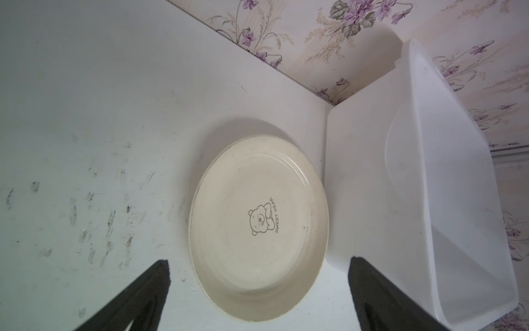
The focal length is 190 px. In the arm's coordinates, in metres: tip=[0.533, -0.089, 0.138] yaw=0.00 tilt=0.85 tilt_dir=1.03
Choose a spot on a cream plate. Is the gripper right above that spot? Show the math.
Cream plate: at (259, 216)
Going straight down, the gripper lands at: (200, 239)
Gap right in the image ≈ 0.076 m
Gap up in the image ≈ 0.021 m
Image right, in the arm's axes = (cos(yaw), sin(yaw)) = (cos(0.00), sin(0.00)) = (1.000, 0.000)
Image up, in the arm's axes = (-sin(yaw), cos(yaw)) = (0.000, 1.000)
Move = gap right * image right + gap up * image up = 0.076 * (1.000, 0.000) + 0.021 * (0.000, 1.000) = (0.076, 0.021) m
Goal = tip + move = (0.533, -0.089) + (0.076, 0.021) = (0.609, -0.068) m
Length of the move = sqrt(0.076^2 + 0.021^2) = 0.079 m
Lined up (within 0.02 m)? 0.079 >= 0.02, so no
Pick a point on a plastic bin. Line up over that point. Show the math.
Plastic bin: at (412, 190)
Going straight down, the gripper lands at: (200, 239)
Gap right in the image ≈ 0.173 m
Gap up in the image ≈ 0.045 m
Image right, in the arm's axes = (cos(yaw), sin(yaw)) = (cos(0.00), sin(0.00)) = (1.000, 0.000)
Image up, in the arm's axes = (-sin(yaw), cos(yaw)) = (0.000, 1.000)
Move = gap right * image right + gap up * image up = 0.173 * (1.000, 0.000) + 0.045 * (0.000, 1.000) = (0.173, 0.045) m
Goal = tip + move = (0.533, -0.089) + (0.173, 0.045) = (0.706, -0.044) m
Length of the move = sqrt(0.173^2 + 0.045^2) = 0.179 m
Lined up before the move (within 0.02 m)? 0.179 >= 0.02, so no
